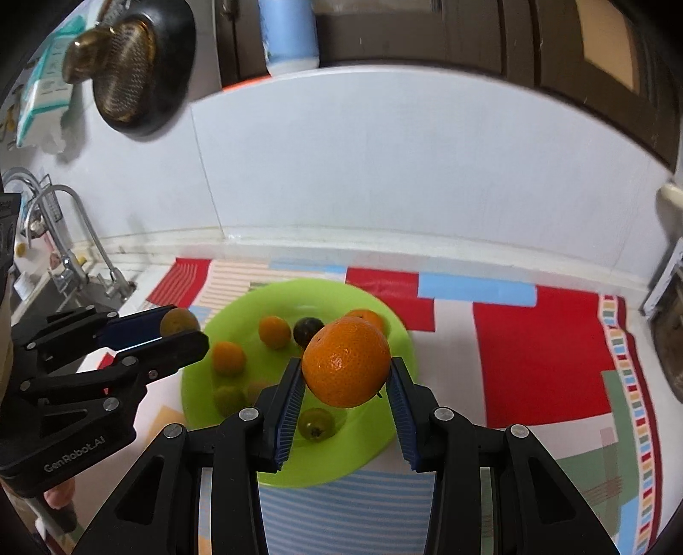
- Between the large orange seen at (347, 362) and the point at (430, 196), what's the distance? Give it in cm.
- about 22.5 cm
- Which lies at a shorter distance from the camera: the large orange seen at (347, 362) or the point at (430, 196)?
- the large orange seen at (347, 362)
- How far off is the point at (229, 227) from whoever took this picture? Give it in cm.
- about 33.9 cm
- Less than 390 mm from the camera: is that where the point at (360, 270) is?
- yes
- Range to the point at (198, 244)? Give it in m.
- about 0.354 m
